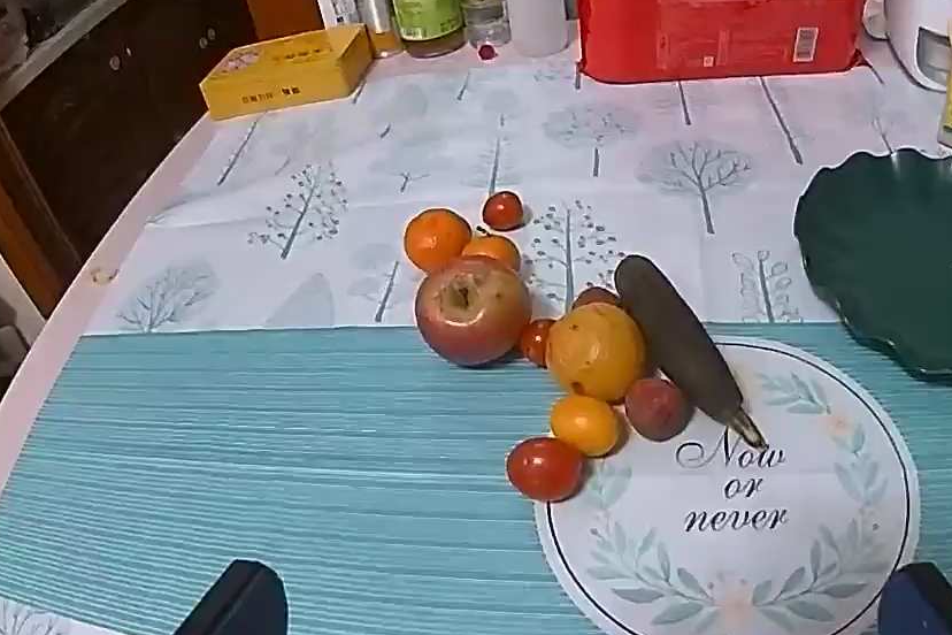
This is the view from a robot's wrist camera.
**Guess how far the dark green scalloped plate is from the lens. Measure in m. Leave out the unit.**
0.45

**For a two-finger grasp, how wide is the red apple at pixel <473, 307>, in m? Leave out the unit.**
0.07

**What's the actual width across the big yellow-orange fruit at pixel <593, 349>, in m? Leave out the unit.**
0.05

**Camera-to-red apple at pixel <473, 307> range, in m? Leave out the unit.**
0.40

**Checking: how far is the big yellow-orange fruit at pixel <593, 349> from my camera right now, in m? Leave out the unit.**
0.38

